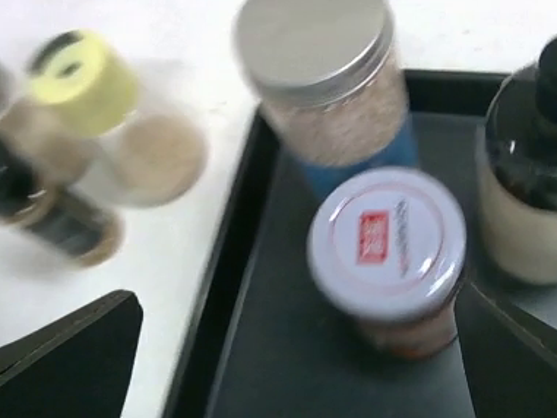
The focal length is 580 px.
Q: how far the surface at column 304, row 193 from the surface at column 509, row 146
[A] 4.0in
[B] 6.4in
A: B
Q: What distance separates the surface at column 146, row 316 from the camera?
[A] 26.7in
[B] 13.9in
A: B
Q: What distance is the surface at column 252, row 141 from the camera at?
[A] 22.9in
[B] 13.9in
A: B
Q: Which sits further from the lens, the surface at column 304, row 193 or the surface at column 509, row 146?
[A] the surface at column 304, row 193
[B] the surface at column 509, row 146
A: A
Q: what depth is the surface at column 537, row 247 at
[A] 21.0in
[B] 9.6in
A: B
Q: quick check: the surface at column 12, row 0 or the surface at column 269, row 51 closer to cam?
[A] the surface at column 12, row 0
[B] the surface at column 269, row 51
A: B
